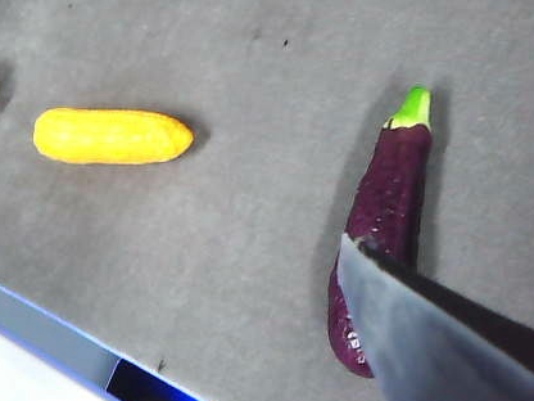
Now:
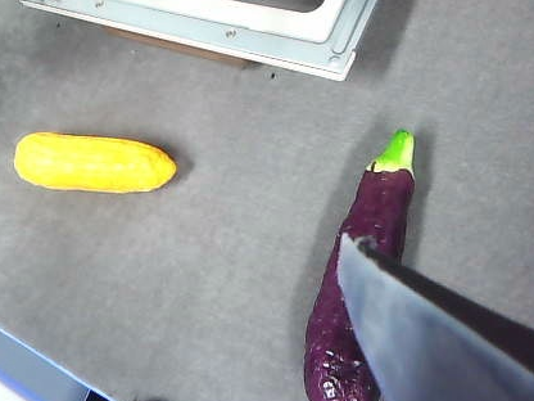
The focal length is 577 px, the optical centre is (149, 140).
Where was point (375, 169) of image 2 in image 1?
[392, 125]
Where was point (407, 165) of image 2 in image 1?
[424, 120]
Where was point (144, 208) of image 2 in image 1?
[163, 178]
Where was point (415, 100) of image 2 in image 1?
[429, 59]
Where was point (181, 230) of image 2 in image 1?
[200, 198]
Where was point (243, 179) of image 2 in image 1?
[260, 145]
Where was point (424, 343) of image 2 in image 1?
on the gripper
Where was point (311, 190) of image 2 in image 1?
[328, 152]
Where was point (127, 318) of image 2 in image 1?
[150, 285]
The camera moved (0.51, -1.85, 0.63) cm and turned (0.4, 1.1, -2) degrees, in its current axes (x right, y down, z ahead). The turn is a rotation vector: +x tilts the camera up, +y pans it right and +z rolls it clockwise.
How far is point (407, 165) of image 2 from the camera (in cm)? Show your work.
Match in image 1: (424, 120)
Lens distortion: small
Without the rotation = (424, 120) rotated by (-0.4, -1.1, 2) degrees = (411, 134)
Disparity in y = 134 − 165 = -31 px
Pixels from centre = 134 − 140 = -6 px
Depth = (focal length × move down − pixels from centre × move ahead) / disparity = (577 × (-1.85) − (-6) × 0.63) / (-31) = (-1067.45 − (-3.78)) / (-31) = -1063.67 / (-31) = 34.3 cm
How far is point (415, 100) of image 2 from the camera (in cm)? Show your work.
Match in image 1: (429, 59)
Lens distortion: small
Without the rotation = (429, 59) rotated by (-0.4, -1.1, 2) degrees = (418, 73)
Disparity in y = 73 − 100 = -27 px
Pixels from centre = 73 − 140 = -67 px
Depth = (focal length × move down − pixels from centre × move ahead) / disparity = (577 × (-1.85) − (-67) × 0.63) / (-27) = (-1067.45 − (-42.21)) / (-27) = -1025.24 / (-27) = 38.0 cm
